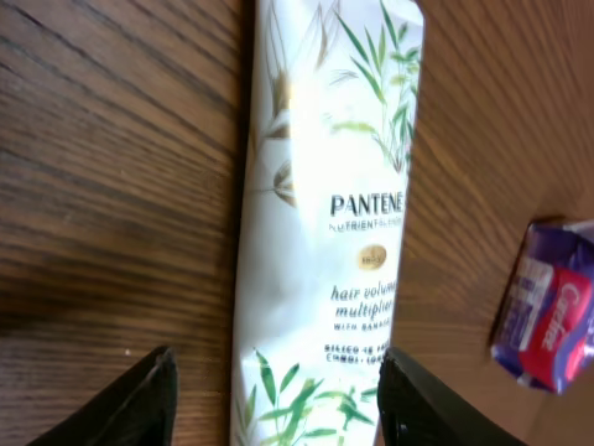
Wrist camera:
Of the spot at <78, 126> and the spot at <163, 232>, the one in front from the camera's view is the spot at <78, 126>.
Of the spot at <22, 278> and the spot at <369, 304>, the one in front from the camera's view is the spot at <22, 278>.
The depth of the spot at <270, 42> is 102 mm.
